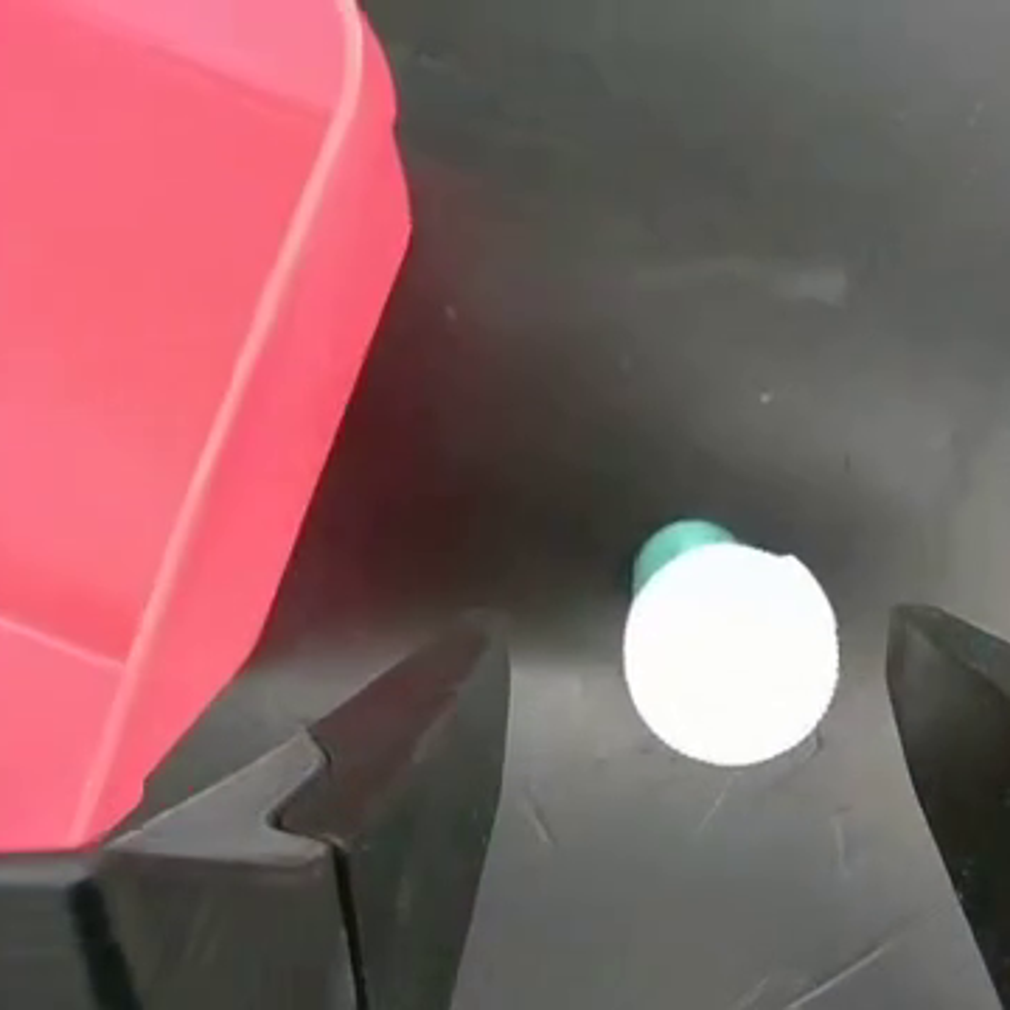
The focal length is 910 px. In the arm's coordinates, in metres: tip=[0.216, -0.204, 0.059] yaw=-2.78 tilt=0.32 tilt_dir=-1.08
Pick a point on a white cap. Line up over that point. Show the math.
White cap: pixel (728, 652)
Where the gripper would land: (718, 643)
Gap right in the picture ≈ 0.002 m
Gap up in the picture ≈ -0.002 m
Picture right, in the arm's axes = (cos(yaw), sin(yaw)) = (cos(-2.78), sin(-2.78)) = (-0.935, -0.354)
Picture up, in the arm's axes = (-sin(yaw), cos(yaw)) = (0.354, -0.935)
Move = gap right · picture right + gap up · picture up = 0.002 · (-0.935, -0.354) + (-0.002) · (0.354, -0.935) = (-0.003, 0.001) m
Goal = tip + move = (0.216, -0.204) + (-0.003, 0.001) = (0.213, -0.203) m
Length of the move = √((-0.003)² + 0.001²) = 0.003 m
Lined up already (within 0.02 m)? 0.003 < 0.02, so yes
